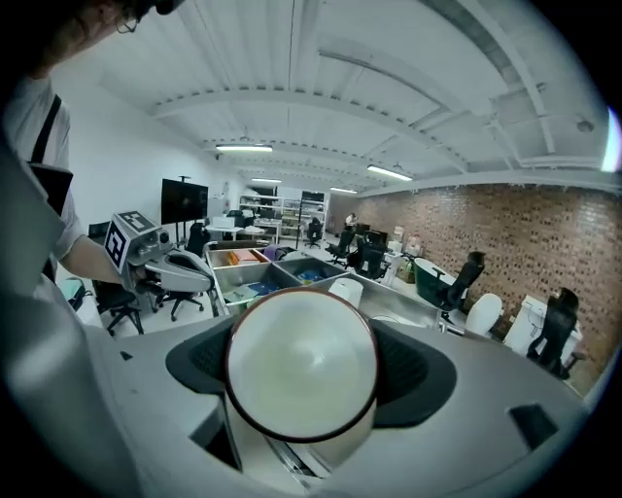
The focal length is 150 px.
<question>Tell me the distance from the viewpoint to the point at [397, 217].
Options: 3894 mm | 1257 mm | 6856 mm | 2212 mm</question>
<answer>3894 mm</answer>
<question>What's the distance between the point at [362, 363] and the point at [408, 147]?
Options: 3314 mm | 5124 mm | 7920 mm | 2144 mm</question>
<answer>3314 mm</answer>
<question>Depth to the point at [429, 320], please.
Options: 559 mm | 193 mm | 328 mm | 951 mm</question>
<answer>328 mm</answer>
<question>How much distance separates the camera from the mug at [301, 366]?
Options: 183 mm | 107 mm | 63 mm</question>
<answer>63 mm</answer>
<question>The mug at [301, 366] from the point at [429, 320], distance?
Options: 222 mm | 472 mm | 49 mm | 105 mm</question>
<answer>472 mm</answer>
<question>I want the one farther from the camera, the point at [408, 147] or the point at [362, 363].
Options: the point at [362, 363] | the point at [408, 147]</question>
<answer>the point at [408, 147]</answer>
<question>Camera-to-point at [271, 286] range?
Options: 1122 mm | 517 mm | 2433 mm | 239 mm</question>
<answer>517 mm</answer>
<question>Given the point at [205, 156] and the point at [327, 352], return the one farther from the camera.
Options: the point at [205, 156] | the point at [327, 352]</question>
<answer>the point at [205, 156]</answer>
